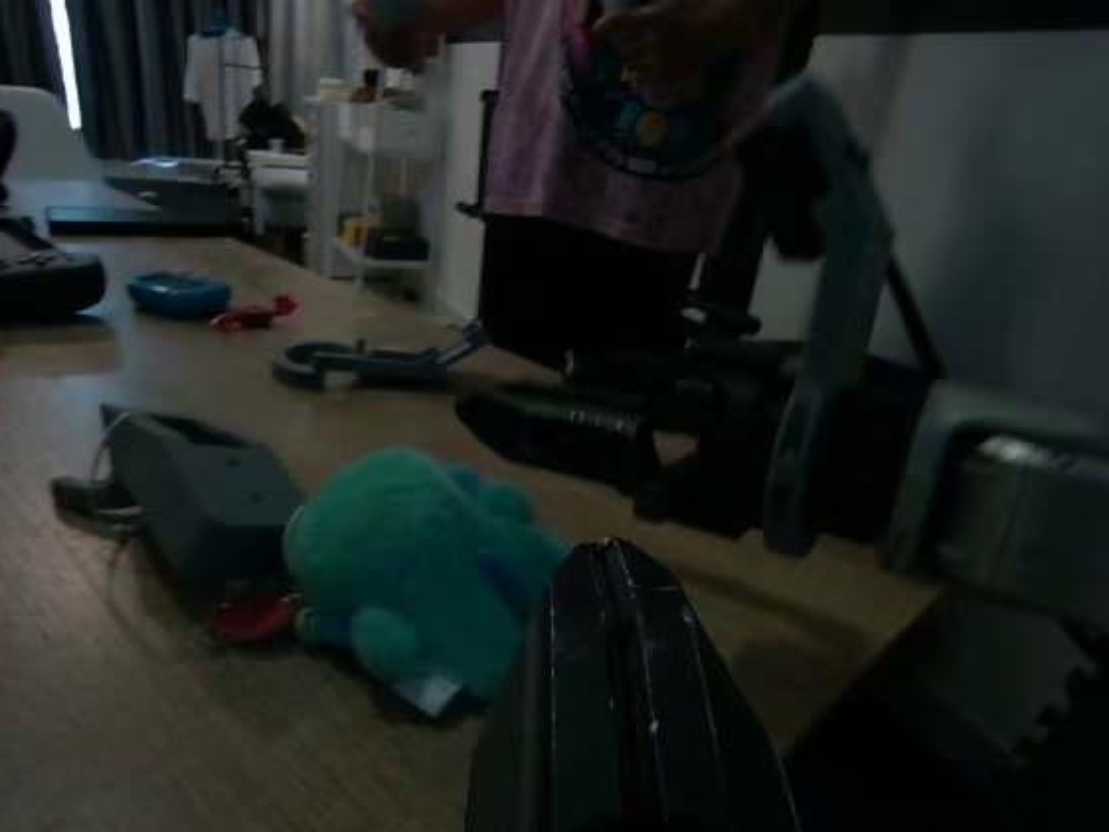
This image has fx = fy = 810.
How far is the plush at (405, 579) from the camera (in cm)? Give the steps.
Physical size ≈ 8.4 cm
Edge pixels: (364, 665), (461, 466)
Size in the image = sqrt((461 - 364)^2 + (665 - 466)^2) = 221 px
Distance = focal length * physical size / size in the image = 810 * 8.4 / 221 = 30.8 cm
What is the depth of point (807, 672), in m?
0.30
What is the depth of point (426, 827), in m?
0.22
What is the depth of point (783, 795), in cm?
6.9
